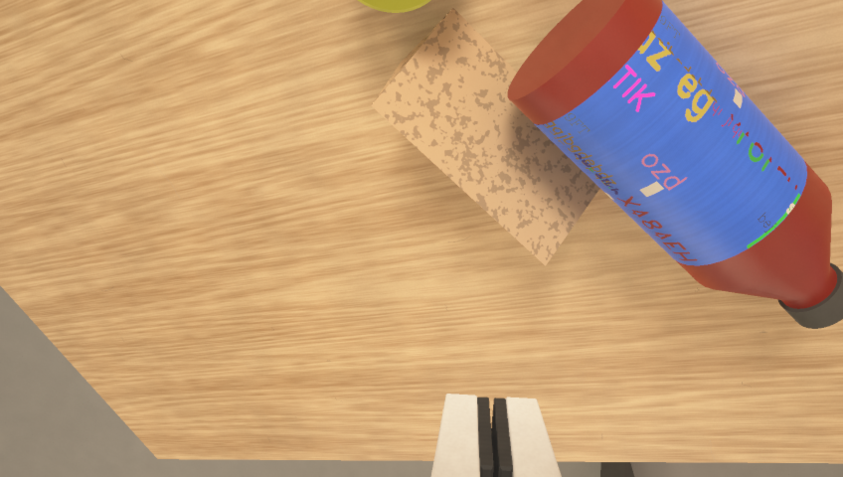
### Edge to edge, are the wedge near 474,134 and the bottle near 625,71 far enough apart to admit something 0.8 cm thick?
yes

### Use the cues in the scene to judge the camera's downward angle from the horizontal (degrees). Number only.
49

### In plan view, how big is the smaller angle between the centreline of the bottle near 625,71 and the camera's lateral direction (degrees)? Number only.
40

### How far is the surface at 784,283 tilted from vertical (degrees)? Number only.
60

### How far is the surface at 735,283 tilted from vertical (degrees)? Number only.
70

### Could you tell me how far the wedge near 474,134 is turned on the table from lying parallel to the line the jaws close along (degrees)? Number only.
41

